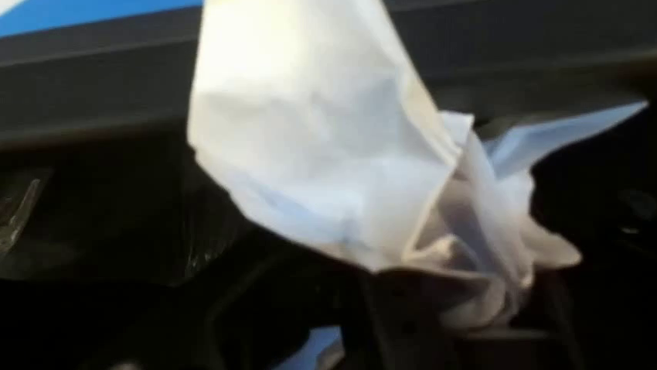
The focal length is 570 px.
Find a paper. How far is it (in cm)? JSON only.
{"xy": [355, 169], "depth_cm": 10.1}
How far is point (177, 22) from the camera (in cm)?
11.3
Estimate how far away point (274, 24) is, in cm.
10.1
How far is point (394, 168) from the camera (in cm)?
10.1
